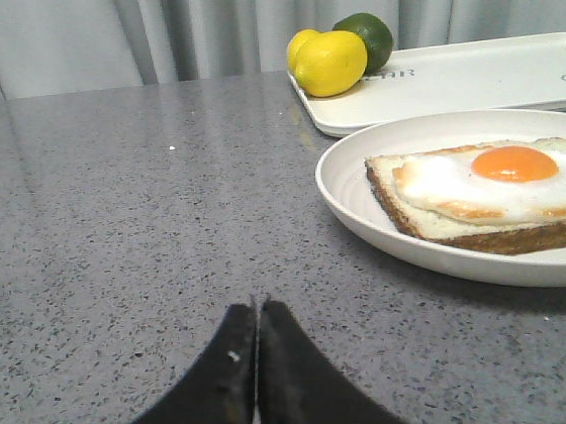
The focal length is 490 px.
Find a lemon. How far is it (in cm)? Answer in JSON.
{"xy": [332, 60], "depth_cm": 47.8}
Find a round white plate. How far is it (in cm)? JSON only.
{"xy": [344, 186], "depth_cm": 30.5}
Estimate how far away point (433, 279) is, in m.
0.231
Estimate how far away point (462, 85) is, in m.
0.496
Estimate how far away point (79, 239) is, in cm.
30.4
